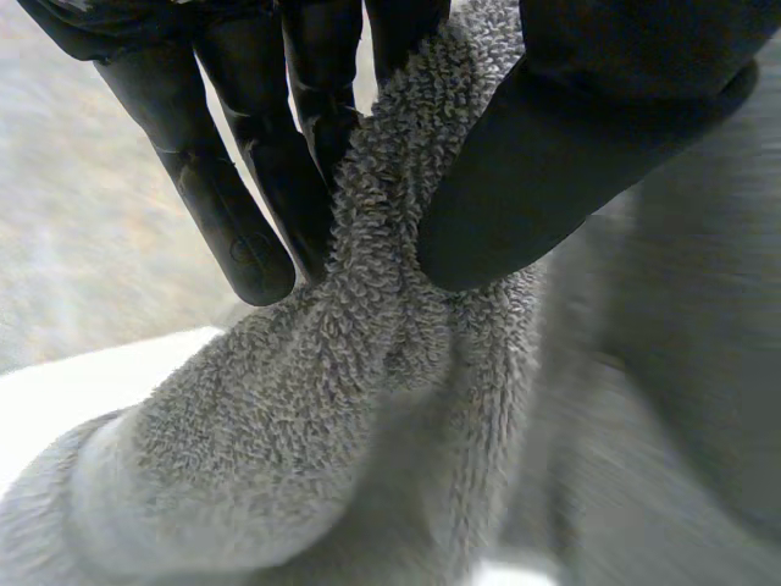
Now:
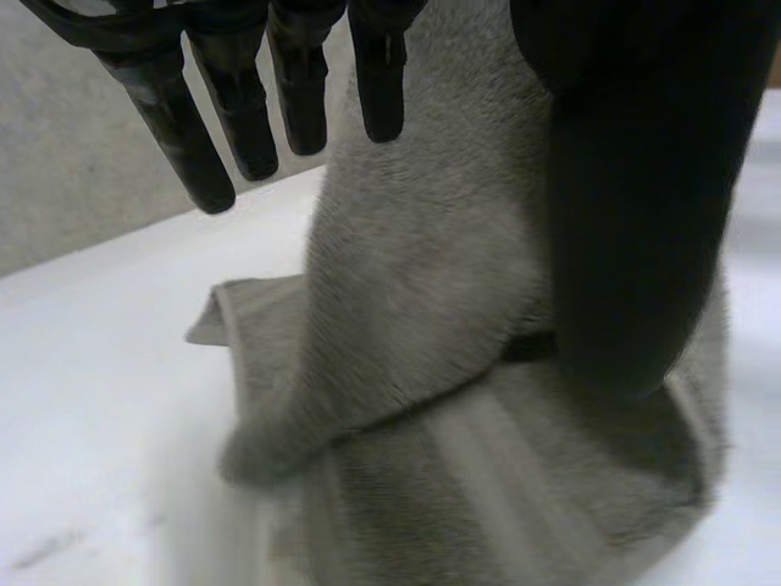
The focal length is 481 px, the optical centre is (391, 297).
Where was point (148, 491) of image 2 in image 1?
out of view
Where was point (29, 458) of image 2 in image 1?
out of view
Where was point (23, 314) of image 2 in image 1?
[124, 398]
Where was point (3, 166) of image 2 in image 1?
[150, 247]
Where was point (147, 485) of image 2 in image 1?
out of view
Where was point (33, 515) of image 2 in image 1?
out of view
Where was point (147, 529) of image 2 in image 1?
out of view
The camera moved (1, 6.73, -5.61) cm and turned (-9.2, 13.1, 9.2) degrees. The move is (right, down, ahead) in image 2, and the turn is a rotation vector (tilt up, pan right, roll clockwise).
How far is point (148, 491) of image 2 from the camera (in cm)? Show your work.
Match in image 1: out of view, so can't triangulate
Depth ≈ 24.1 cm
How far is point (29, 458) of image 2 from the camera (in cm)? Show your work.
Match in image 1: out of view, so can't triangulate
Depth ≈ 28.5 cm
